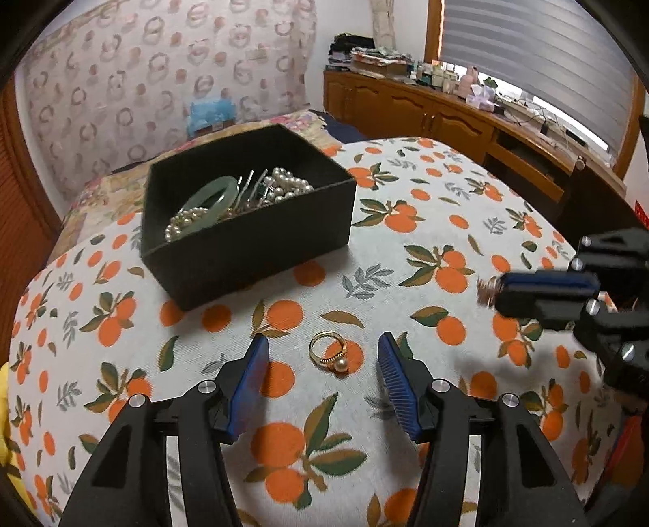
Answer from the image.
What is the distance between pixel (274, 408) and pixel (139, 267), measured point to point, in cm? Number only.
15.7
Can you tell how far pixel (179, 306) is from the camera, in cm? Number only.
13.9
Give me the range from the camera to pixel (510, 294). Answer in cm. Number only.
8.8
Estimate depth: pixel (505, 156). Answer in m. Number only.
0.843
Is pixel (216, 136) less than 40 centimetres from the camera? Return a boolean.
false
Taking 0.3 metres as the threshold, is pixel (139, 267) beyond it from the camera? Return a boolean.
false
